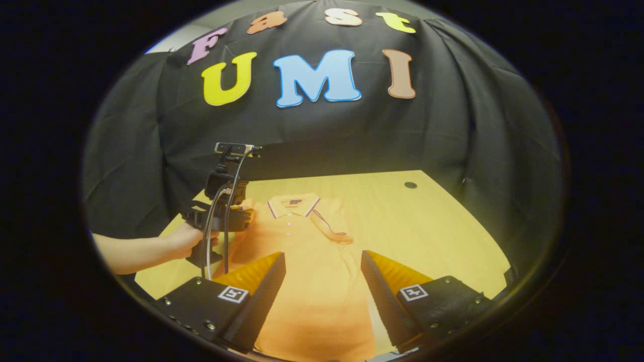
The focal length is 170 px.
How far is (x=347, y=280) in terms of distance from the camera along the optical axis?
260mm

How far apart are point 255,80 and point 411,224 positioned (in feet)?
2.789

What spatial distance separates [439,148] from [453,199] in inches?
14.46

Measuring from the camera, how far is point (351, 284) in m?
0.251

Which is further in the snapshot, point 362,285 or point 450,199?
point 450,199

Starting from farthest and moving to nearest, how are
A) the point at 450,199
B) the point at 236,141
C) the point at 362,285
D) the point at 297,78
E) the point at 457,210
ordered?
1. the point at 236,141
2. the point at 297,78
3. the point at 450,199
4. the point at 457,210
5. the point at 362,285

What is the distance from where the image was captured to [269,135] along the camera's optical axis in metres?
0.631

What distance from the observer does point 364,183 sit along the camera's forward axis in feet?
2.069

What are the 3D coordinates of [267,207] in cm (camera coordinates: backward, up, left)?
(-50.1, -8.4, 18.2)

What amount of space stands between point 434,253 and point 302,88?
30.32 inches

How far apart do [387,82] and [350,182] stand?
0.532 m

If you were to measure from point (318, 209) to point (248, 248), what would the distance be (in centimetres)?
24.5

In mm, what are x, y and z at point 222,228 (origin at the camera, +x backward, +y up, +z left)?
(-206, -75, 156)

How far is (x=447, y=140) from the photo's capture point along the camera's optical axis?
61.5cm

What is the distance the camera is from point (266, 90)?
0.545 metres

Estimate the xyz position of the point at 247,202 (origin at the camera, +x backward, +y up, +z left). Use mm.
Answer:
(-540, -71, 276)

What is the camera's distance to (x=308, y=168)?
27.76 inches

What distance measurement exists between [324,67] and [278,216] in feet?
2.250

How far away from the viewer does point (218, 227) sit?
20.3 cm

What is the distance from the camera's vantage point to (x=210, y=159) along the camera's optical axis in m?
0.653

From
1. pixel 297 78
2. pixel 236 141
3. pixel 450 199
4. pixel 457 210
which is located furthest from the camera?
pixel 236 141

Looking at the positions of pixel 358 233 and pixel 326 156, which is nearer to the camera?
pixel 358 233

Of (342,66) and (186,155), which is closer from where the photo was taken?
(342,66)
